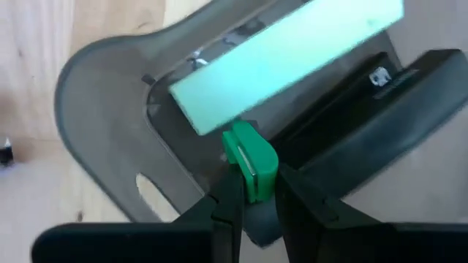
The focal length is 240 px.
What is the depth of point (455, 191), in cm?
21.6
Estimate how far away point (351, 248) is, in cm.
4.6
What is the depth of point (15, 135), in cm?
13.2
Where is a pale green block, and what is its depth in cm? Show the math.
Location: (322, 30)
Edge pixels: (273, 25), (304, 76)
Size in pixels = √((304 - 273)² + (76 - 25)²) = 60 px
Actual size ≈ 2.7 cm
Distance = focal length · actual size / size in pixels = 240 · 2.7 / 60 = 10.8 cm
